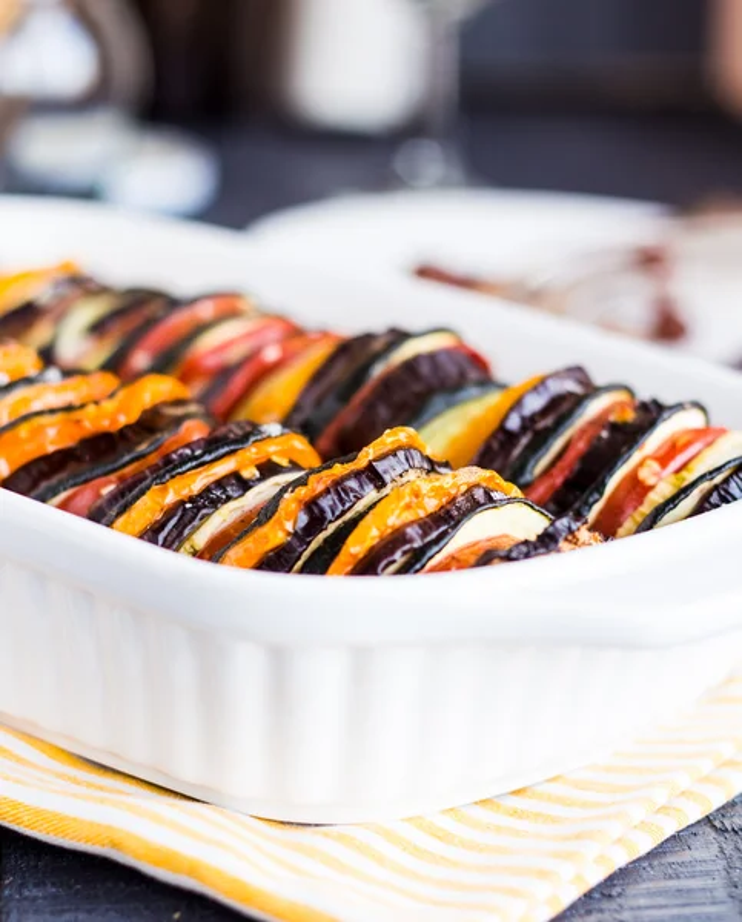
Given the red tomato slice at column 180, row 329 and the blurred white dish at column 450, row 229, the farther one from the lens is the blurred white dish.
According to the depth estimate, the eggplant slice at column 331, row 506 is 24in from the camera.
